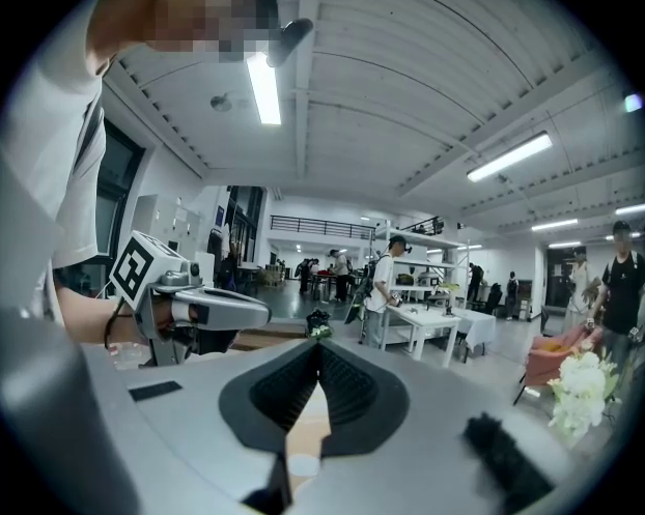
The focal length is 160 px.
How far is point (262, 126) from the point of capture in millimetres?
1619

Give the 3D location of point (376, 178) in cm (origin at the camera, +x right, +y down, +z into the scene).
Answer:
(102.7, -149.5, 269.6)

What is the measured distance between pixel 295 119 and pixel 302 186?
4.098ft

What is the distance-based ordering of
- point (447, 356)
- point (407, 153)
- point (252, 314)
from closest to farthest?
point (252, 314), point (447, 356), point (407, 153)

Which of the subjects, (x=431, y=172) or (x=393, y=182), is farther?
(x=393, y=182)

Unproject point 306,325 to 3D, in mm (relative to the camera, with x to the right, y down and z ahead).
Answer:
(-282, 1202, 2593)

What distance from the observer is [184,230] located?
5.706ft

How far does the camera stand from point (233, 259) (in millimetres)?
3149

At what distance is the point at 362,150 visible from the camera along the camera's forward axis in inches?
79.41

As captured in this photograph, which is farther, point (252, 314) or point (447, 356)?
point (447, 356)

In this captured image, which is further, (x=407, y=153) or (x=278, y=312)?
(x=278, y=312)

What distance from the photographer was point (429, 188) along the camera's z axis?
2618mm

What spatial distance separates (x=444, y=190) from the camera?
255.7cm

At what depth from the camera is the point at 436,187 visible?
2.54m

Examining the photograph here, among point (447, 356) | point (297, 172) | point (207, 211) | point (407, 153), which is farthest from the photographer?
point (207, 211)

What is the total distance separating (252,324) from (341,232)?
444.5 centimetres

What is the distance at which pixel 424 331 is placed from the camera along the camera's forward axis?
1307 millimetres

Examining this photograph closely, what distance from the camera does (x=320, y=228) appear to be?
14.543 feet

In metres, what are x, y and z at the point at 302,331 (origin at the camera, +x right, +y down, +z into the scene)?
(-0.335, 1.221, 2.426)

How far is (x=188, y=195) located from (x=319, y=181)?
94.84 inches

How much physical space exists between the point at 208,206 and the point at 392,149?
3586mm

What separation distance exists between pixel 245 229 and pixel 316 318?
343.3cm

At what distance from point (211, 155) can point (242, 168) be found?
0.61m
